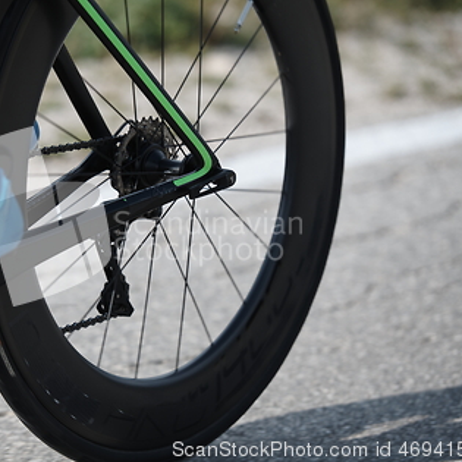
[request] Measure how far the wheel spoke at <145, 302> and pixel <100, 165> are from each other. I need it in feet.
[reply] 1.2 feet
[request] How far from the camera would you say pixel <96, 220> is? I need it in feet.
[reply] 4.7 feet
[request] What's the depth to pixel <329, 118>? I need it in feet.
[reply] 5.6 feet
[request] Find the distance between the wheel spoke at <145, 302> and the camera. I need it in feet.
[reply] 6.0 feet
[request] distance from camera to pixel <456, 370>? I need it in feet.
[reply] 6.3 feet
[request] What's the range from the camera to pixel <100, 165>? I need it in feet.
[reply] 5.0 feet
[request] So how far is pixel <96, 220> from pixel <456, 370>? I need it in feet.
[reply] 2.4 feet
